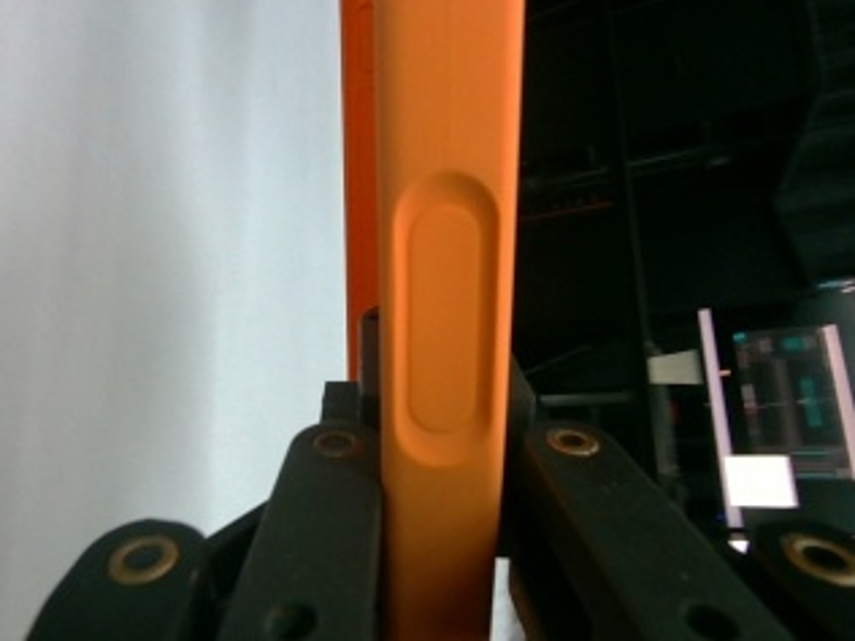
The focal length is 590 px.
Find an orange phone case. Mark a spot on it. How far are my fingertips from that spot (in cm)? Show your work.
Where the fingertips would meet: pixel (418, 350), depth ≈ 11.2 cm
Orange phone case: pixel (447, 85), depth ≈ 5.1 cm
Forward = object depth - fingertip depth = 5.1 - 11.2 = -6.1 cm
Right of the fingertips ≈ -0.2 cm
Down from the fingertips ≈ -2.7 cm
Total distance = sqrt(forward^2 + right^2 + down^2) = sqrt((-6.1)^2 + (-0.2)^2 + (-2.7)^2) = 6.7 cm
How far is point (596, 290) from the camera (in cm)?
175.2
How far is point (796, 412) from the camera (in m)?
1.408
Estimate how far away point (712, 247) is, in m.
1.672
